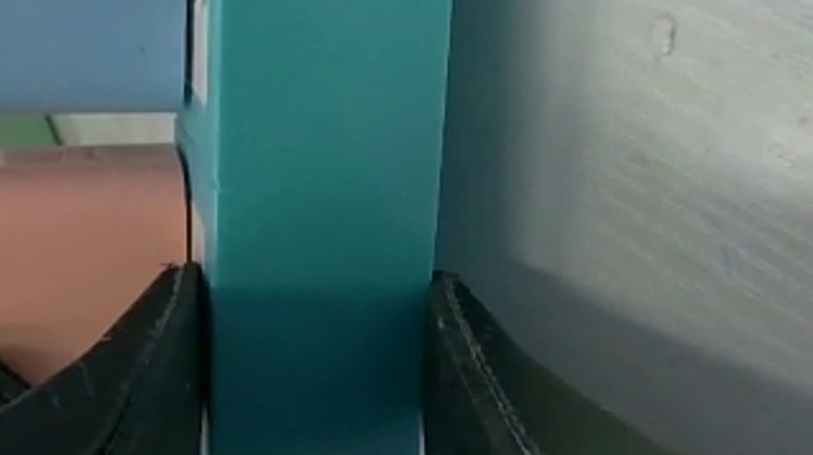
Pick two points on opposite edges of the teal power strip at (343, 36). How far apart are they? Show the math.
True span ≈ 3.1 cm
Endpoints: (200, 35), (448, 38)
Span in pixels = √((448 - 200)² + (38 - 35)²) = 248 px
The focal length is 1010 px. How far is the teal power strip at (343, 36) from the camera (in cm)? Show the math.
Depth = focal length × true span / span in pixels = 1010 × 3.1 / 248 = 12.6 cm
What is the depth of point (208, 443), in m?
0.139
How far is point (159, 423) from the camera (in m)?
0.099
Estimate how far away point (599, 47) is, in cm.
13.6
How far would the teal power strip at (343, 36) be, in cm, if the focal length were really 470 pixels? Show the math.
Depth = focal length × true span / span in pixels = 470 × 3.1 / 248 = 5.9 cm
